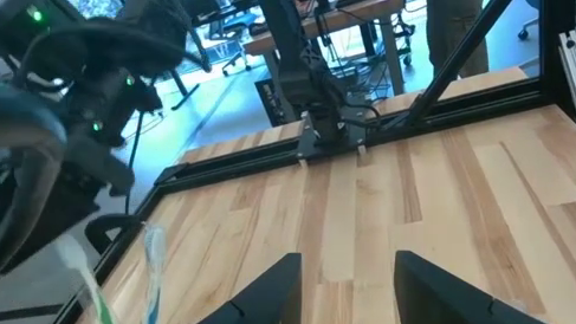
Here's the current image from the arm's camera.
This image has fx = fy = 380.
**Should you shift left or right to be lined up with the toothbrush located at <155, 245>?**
left

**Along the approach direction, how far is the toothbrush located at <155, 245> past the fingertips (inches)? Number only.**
8.2

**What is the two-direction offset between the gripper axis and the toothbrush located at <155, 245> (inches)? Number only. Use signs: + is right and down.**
-6.1, 4.0

